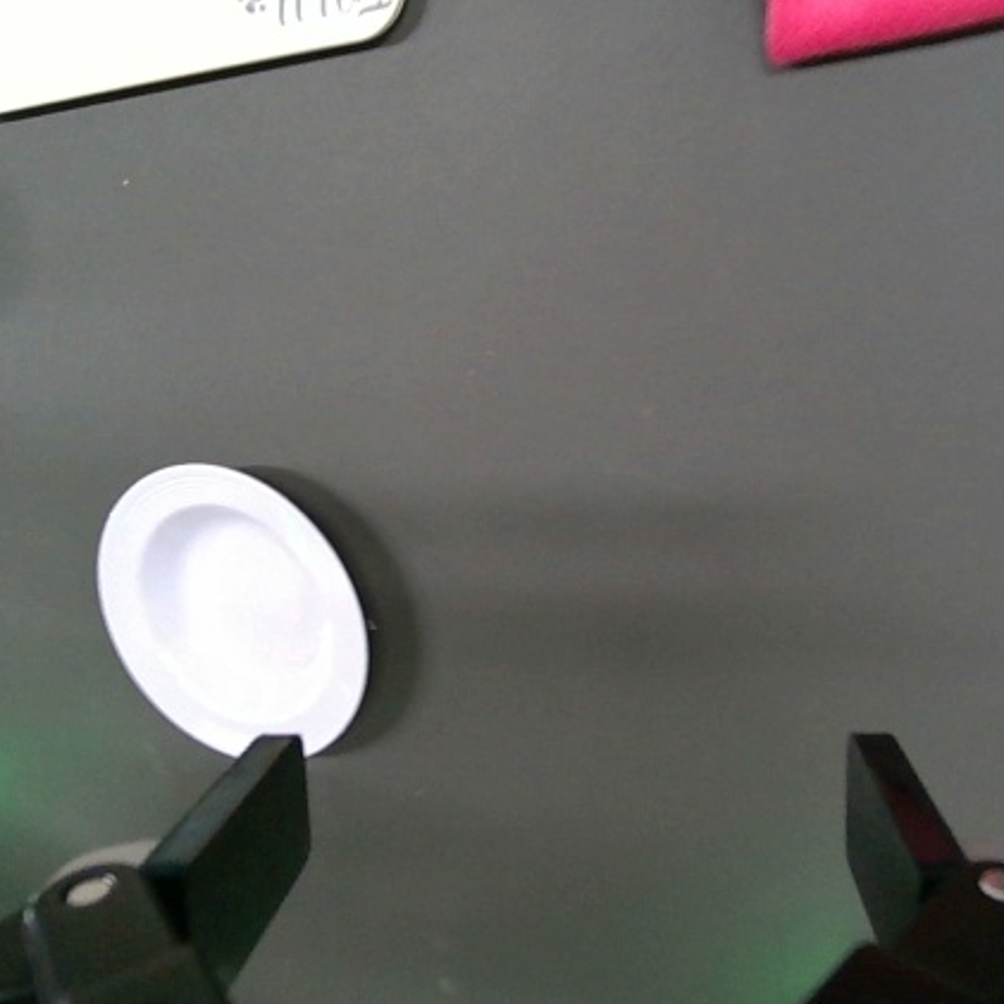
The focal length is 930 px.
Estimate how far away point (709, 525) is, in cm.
53.8
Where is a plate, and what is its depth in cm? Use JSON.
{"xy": [232, 604], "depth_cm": 65.7}
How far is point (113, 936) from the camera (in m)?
0.10
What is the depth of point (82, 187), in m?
0.62
